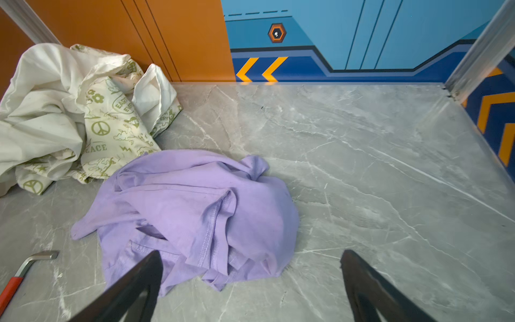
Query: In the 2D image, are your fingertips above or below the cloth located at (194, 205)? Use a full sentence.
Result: In the 2D image, the fingertips are below the cloth located at (194, 205).
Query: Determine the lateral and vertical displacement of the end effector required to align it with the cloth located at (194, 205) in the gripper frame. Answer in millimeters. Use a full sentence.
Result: The sideways and vertical offset from the gripper's axis to the cloth located at (194, 205) is 83 mm left and 96 mm down.
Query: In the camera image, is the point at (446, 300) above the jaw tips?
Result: No.
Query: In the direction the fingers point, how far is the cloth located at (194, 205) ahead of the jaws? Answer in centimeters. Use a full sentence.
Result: The along-axis distance from the fingertips to the cloth located at (194, 205) works out to 15.0 cm.
